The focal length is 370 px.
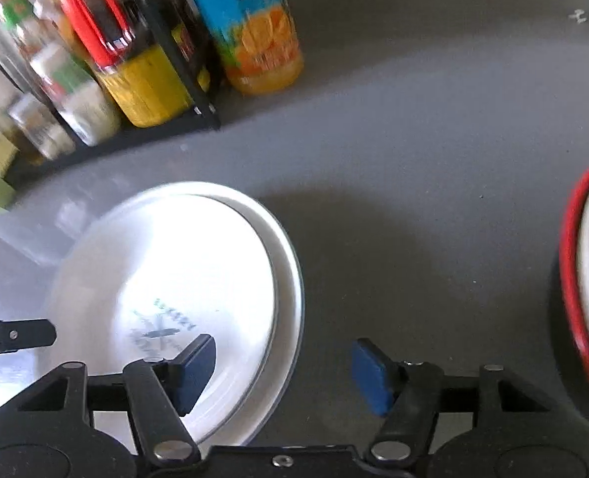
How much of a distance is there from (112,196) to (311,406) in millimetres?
284

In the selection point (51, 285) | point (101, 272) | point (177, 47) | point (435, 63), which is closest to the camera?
point (101, 272)

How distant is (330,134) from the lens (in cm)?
32.3

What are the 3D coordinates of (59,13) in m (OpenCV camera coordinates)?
(-0.243, -0.242, 0.276)

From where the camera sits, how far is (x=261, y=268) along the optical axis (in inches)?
8.19

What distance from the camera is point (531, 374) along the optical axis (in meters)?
0.192

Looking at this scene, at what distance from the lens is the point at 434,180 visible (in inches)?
10.91

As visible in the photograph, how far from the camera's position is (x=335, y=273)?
0.257 m

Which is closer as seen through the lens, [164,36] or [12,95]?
[164,36]

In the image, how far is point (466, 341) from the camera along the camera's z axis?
0.214m

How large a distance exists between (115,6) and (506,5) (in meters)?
0.491

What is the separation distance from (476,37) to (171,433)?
48.3 centimetres

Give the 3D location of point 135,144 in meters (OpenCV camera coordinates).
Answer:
(-0.176, -0.107, 0.376)

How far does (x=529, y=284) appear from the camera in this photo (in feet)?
0.723

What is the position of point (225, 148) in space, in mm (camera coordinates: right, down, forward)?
(-66, -87, 344)

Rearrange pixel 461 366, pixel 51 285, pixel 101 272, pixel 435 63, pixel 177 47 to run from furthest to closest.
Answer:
pixel 435 63, pixel 51 285, pixel 177 47, pixel 101 272, pixel 461 366

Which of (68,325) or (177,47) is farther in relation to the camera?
(177,47)

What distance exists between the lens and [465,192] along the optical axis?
0.873 ft

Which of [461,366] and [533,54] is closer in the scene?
[461,366]

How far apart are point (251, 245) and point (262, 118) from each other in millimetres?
184

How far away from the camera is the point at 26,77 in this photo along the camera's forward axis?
342 mm

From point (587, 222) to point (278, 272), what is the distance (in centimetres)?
16.6

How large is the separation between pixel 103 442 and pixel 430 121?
332 mm
